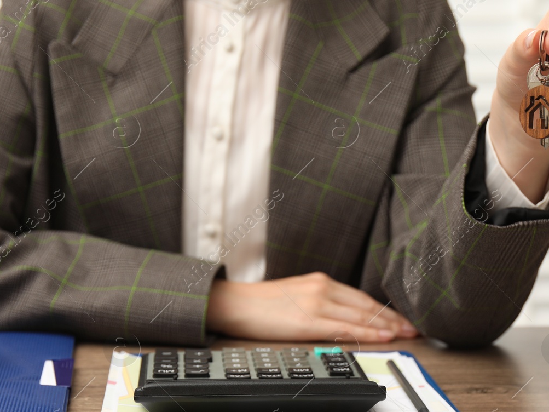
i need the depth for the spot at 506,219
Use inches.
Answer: About 32.0 in.
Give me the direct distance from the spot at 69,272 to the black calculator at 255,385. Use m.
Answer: Around 0.297 m.
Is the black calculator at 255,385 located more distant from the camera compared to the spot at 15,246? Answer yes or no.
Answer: no
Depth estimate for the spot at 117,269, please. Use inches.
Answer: Roughly 35.4 in from the viewpoint.
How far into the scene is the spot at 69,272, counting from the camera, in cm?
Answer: The camera is 89.6 cm from the spot at 69,272.
